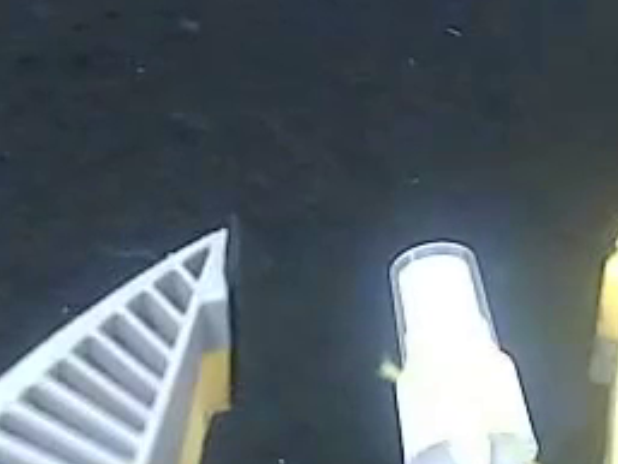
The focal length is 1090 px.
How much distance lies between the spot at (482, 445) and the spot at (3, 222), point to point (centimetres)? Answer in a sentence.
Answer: The spot at (482, 445) and the spot at (3, 222) are 10.5cm apart.
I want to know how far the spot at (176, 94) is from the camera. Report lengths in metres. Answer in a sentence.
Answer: In camera coordinates, the spot at (176, 94) has a depth of 0.251m.
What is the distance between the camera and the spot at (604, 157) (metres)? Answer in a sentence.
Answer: The spot at (604, 157) lies at roughly 0.261m from the camera.
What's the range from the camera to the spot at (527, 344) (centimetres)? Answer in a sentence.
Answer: The camera is separated from the spot at (527, 344) by 22.8cm.
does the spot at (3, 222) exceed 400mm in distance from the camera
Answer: nope
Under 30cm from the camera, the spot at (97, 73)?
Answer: yep
